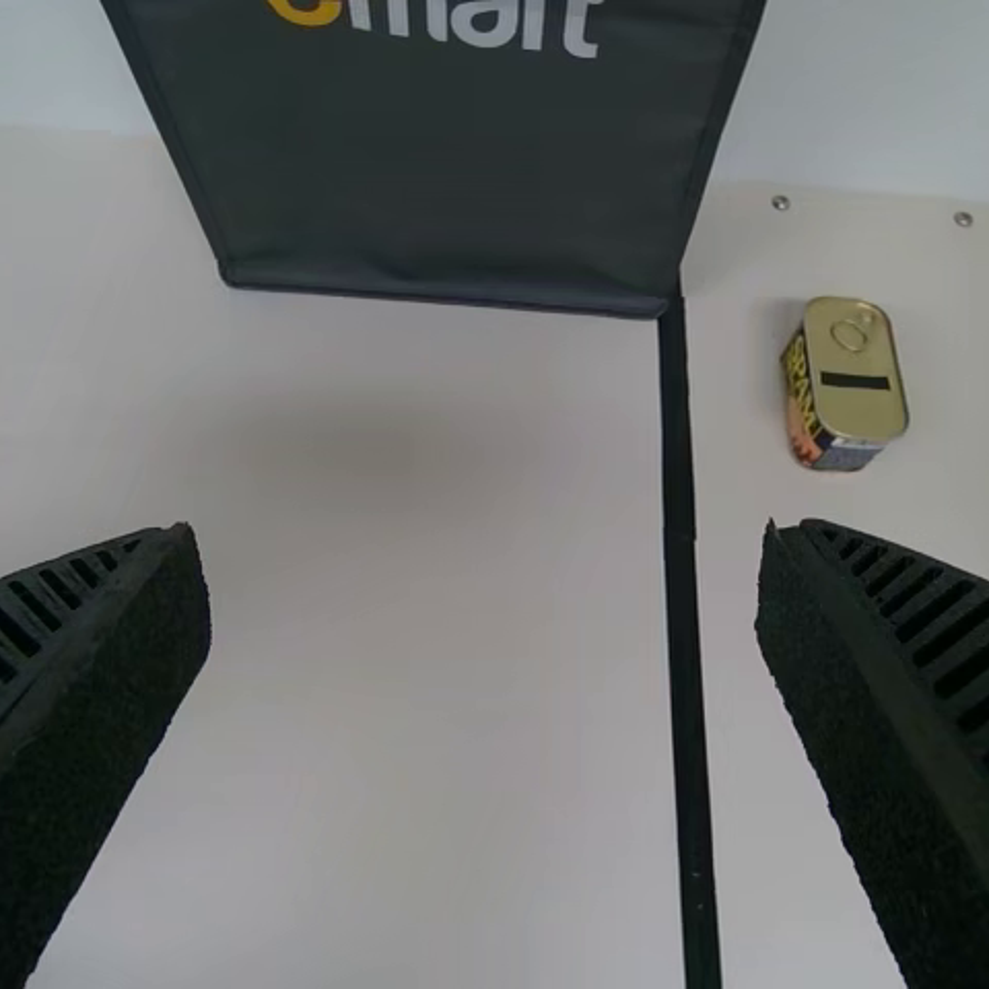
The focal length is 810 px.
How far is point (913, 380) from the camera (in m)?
0.533
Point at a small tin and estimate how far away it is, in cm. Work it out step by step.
Position in the image: (839, 361)
Edge pixels: (839, 300), (851, 471)
Span in pixels = √((851 − 839)² + (471 − 300)²) = 171 px
True span ≈ 10.5 cm
Depth = focal length × true span ÷ span in pixels = 810 × 10.5 ÷ 171 = 49.7 cm
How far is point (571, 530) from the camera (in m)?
0.470
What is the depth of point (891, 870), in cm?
7.7
